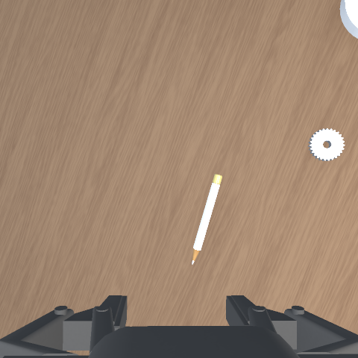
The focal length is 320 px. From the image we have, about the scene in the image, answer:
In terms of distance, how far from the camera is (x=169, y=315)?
1.384ft

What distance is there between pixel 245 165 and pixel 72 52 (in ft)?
0.945

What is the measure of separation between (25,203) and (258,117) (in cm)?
34.5

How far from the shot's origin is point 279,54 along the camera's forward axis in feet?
1.341

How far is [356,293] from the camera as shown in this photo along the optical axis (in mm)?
391

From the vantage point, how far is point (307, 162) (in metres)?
0.402

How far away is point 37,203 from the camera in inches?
17.76

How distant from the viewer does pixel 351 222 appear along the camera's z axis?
1.291ft

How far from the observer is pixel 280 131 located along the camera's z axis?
40.7cm

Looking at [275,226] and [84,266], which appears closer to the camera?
[275,226]

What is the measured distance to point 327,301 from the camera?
1.299ft

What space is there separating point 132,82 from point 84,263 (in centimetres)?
25.9

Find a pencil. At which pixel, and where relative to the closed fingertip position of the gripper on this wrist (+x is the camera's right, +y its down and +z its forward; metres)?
(206, 215), offset (0.036, -0.010, 0.267)

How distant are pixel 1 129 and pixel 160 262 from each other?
0.302 meters

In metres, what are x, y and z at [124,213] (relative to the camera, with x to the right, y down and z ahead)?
(-0.074, 0.047, 0.433)

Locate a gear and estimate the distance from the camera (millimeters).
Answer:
(332, 141), 390 millimeters

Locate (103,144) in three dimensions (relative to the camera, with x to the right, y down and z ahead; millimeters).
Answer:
(-105, -48, 439)
